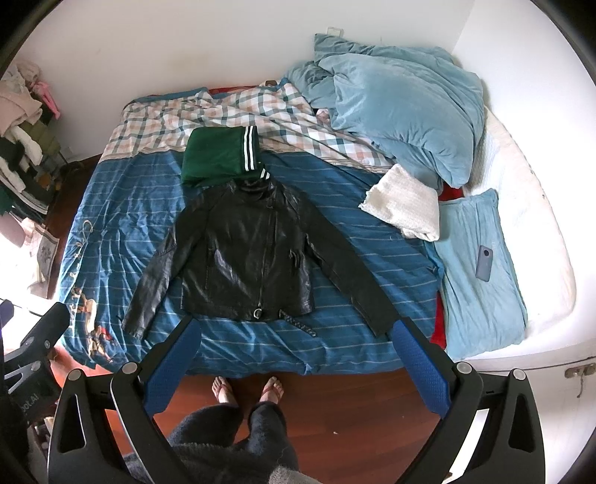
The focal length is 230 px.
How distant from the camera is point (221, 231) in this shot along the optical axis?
75.8 centimetres

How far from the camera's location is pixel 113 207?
73.9 centimetres

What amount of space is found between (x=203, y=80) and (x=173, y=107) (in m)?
0.260

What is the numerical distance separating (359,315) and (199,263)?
55.7 centimetres

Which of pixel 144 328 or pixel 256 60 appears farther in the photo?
pixel 256 60

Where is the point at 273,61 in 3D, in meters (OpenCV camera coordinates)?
(-0.138, -1.106, 0.972)

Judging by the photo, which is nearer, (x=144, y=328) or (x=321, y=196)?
(x=144, y=328)

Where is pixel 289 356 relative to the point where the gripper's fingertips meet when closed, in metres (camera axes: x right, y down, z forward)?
(-0.026, 0.280, 0.507)

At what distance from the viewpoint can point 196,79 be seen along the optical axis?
0.993 m

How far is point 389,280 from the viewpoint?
75.3 centimetres

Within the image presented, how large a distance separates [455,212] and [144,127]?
164.7 centimetres

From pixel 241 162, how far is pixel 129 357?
31.95 inches

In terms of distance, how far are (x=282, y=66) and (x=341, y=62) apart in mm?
396

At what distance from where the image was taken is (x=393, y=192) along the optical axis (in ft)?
2.772

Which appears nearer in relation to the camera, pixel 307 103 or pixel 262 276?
pixel 262 276

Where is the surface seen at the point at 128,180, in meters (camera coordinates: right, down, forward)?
(-0.776, -0.327, 0.796)

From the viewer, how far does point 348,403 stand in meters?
1.017

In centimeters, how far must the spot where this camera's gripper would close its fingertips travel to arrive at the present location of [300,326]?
57.1

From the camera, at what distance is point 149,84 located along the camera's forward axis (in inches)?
36.16

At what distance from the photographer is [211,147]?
2.559 feet

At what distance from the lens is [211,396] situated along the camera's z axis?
936 millimetres

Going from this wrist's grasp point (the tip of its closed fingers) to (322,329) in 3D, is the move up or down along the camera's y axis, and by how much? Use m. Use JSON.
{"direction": "down", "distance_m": 0.203}

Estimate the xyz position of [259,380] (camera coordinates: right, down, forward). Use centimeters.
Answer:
(-19.6, 66.0, 103.0)

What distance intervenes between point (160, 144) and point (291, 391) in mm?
1415

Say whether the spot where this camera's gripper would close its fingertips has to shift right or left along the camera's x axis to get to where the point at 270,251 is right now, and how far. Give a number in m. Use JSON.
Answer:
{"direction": "left", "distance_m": 0.091}
